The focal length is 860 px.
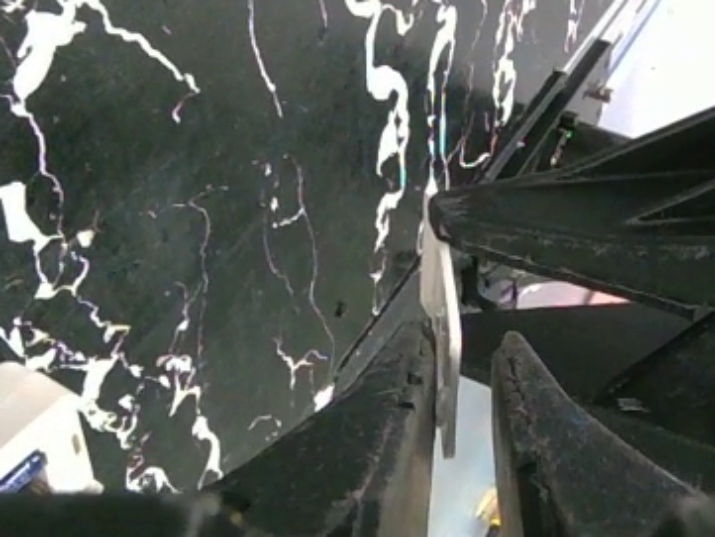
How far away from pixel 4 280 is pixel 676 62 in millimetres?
681

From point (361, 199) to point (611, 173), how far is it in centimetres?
14.8

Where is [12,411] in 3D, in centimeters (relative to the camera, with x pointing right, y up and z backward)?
(-6.4, -2.7, -17.3)

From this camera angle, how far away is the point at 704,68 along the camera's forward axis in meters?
0.716

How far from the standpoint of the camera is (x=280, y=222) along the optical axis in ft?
0.870

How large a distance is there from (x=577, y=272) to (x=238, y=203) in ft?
0.387

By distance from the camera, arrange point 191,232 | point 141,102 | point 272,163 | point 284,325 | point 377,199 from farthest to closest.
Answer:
point 377,199 > point 284,325 > point 272,163 > point 191,232 > point 141,102

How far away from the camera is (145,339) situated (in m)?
0.227

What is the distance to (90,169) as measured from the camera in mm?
188

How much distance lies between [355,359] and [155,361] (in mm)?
137

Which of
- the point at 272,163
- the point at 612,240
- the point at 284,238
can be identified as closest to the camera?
the point at 612,240

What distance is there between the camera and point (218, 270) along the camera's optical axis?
24.6 centimetres

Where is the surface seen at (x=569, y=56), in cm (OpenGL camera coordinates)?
(12.5, 12.5, -48.8)

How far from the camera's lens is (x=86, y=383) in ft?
0.699

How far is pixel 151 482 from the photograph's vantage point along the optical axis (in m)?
0.255

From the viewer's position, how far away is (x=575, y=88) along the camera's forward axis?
0.504 m

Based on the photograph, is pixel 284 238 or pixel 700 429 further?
pixel 284 238

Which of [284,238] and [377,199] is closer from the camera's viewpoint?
[284,238]

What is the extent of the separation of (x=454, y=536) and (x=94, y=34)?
590 millimetres

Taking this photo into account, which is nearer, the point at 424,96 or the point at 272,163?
the point at 272,163

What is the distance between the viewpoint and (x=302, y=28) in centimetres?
23.8

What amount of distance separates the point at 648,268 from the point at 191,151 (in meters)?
0.120

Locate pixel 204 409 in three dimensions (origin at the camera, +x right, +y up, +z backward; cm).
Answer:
(-4.4, -4.2, -26.6)
